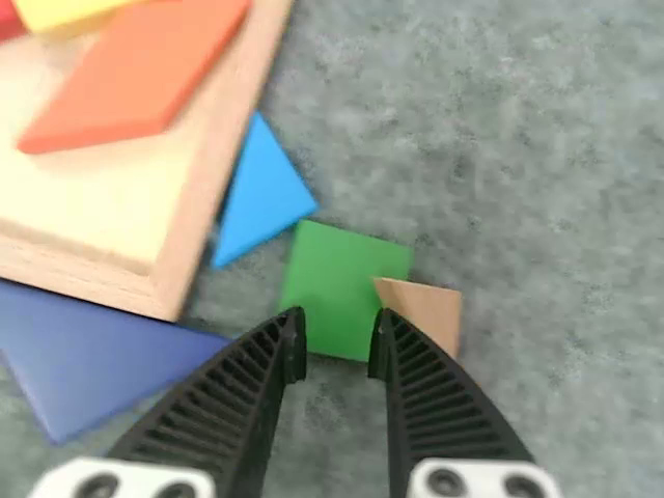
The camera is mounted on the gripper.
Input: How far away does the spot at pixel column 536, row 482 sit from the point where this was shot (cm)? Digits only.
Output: 7.4
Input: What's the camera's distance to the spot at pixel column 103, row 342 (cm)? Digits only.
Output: 11.9
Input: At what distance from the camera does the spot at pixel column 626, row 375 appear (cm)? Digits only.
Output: 16.6
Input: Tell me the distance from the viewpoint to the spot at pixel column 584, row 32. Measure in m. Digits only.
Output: 0.179
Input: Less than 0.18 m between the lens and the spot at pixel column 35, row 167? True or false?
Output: true
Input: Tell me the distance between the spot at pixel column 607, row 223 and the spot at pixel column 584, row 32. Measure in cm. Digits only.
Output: 7.3
